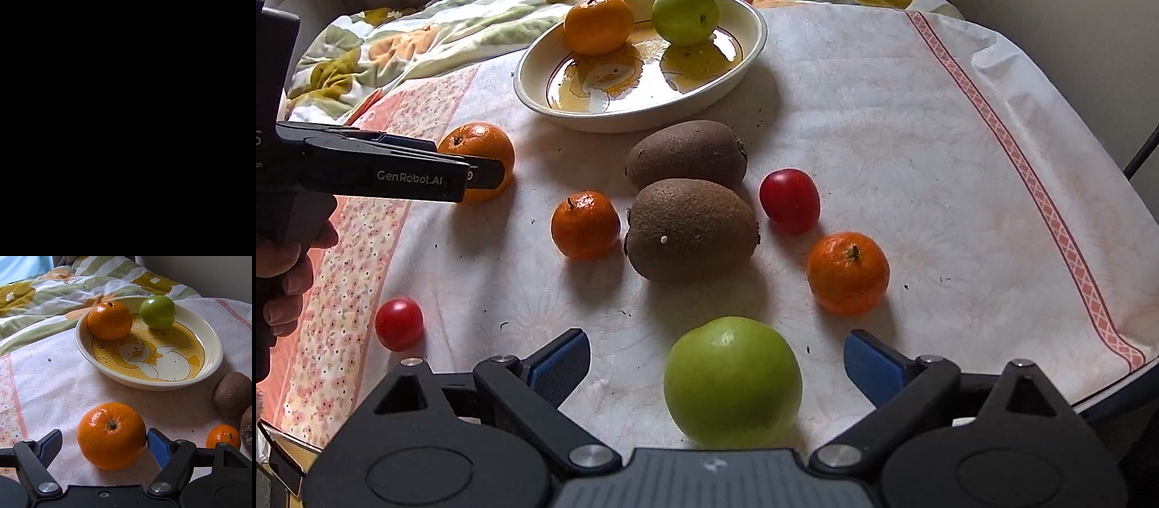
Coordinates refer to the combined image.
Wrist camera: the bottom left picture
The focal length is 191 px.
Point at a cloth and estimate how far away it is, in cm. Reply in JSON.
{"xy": [56, 391], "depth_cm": 22.3}
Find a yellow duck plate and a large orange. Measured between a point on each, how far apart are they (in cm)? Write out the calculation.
Yellow duck plate: pixel (214, 363), depth ≈ 19.8 cm
Large orange: pixel (111, 435), depth ≈ 13.5 cm
Gap in the image plane ≈ 14.0 cm
Depth gap = 19.8 − 13.5 = 6.3 cm
Total distance = √(gap in the image plane² + depth gap²) = √(14.0² + 6.3²) = 15.4 cm
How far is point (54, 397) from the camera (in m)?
0.218
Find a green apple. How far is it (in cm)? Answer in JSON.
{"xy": [157, 312], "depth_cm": 24.9}
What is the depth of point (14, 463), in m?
0.091
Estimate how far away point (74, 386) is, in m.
0.226
